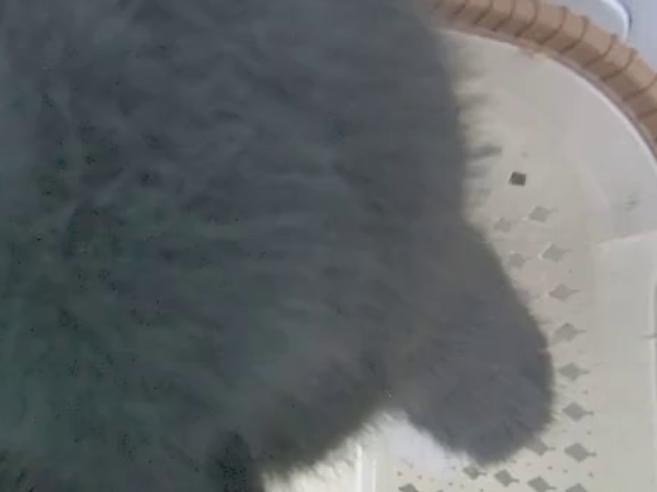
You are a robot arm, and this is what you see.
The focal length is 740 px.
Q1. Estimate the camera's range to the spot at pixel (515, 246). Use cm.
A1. 28.7cm.

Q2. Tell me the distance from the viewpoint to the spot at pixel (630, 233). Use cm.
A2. 25.5cm.

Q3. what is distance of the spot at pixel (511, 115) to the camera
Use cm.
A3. 24.4cm.

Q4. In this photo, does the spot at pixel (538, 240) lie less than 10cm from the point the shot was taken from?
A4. No.

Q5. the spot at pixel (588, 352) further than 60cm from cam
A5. No.

